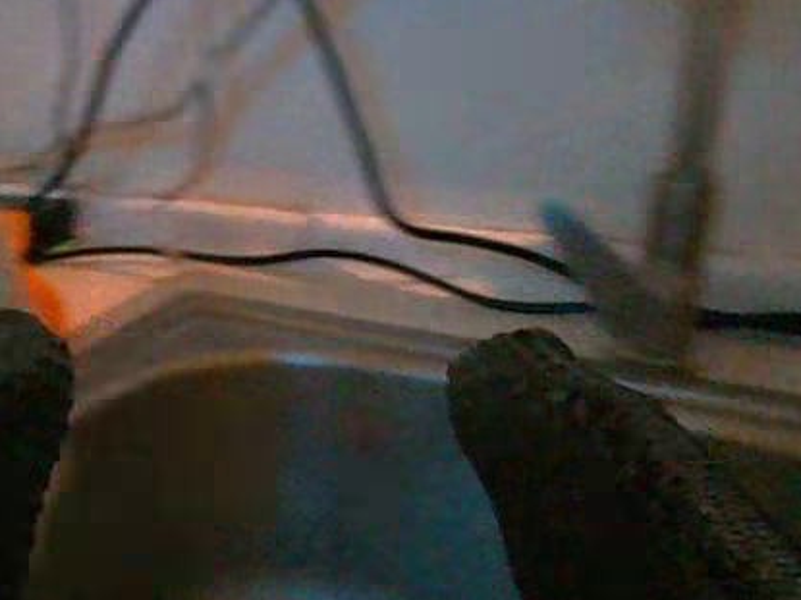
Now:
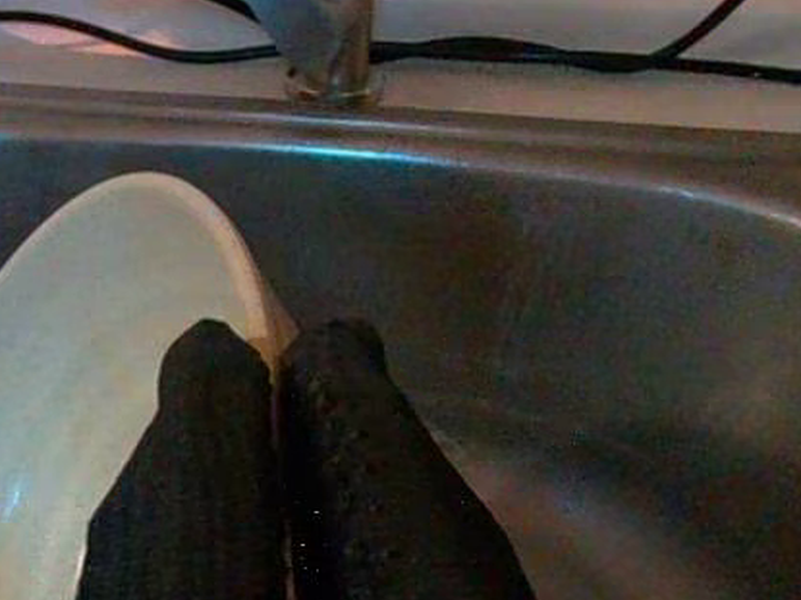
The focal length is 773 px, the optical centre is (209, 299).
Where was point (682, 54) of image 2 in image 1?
out of view
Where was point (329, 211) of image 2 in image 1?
hidden
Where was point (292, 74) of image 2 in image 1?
[615, 337]
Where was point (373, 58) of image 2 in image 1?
[696, 325]
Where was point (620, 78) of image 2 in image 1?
out of view
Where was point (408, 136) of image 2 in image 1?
[736, 413]
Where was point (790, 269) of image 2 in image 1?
out of view
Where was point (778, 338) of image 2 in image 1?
out of view
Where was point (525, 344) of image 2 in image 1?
out of view
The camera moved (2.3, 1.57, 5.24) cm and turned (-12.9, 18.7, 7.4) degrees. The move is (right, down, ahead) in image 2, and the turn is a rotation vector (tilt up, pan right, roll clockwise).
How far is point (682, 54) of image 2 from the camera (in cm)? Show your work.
Match in image 1: out of view, so can't triangulate
Estimated depth ≈ 34.8 cm
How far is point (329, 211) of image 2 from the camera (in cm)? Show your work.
Match in image 1: hidden, so can't triangulate
Estimated depth ≈ 33.4 cm
